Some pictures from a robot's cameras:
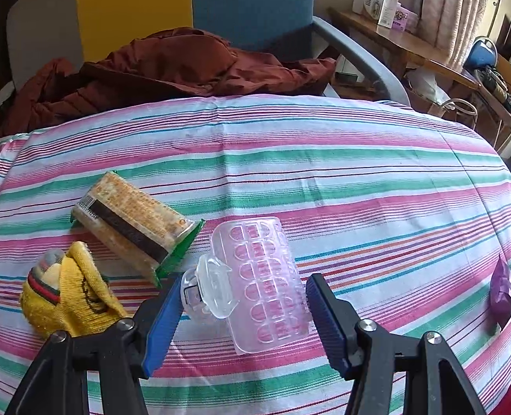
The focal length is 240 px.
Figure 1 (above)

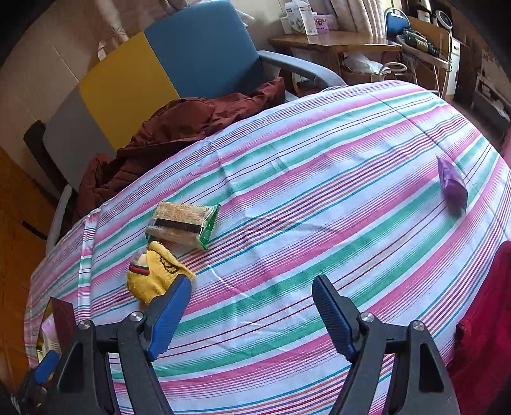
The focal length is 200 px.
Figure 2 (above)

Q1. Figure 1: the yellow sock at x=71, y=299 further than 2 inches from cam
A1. Yes

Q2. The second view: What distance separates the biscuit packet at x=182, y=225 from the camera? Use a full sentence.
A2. The distance from the camera to the biscuit packet at x=182, y=225 comes out to 9 inches.

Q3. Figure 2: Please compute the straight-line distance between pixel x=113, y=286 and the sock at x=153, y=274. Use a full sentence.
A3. The 3D distance between pixel x=113, y=286 and the sock at x=153, y=274 comes to 5 inches.

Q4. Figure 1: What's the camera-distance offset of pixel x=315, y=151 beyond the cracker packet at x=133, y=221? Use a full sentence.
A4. Taking the cracker packet at x=133, y=221 as the reference, pixel x=315, y=151 is farther away by 3 inches.

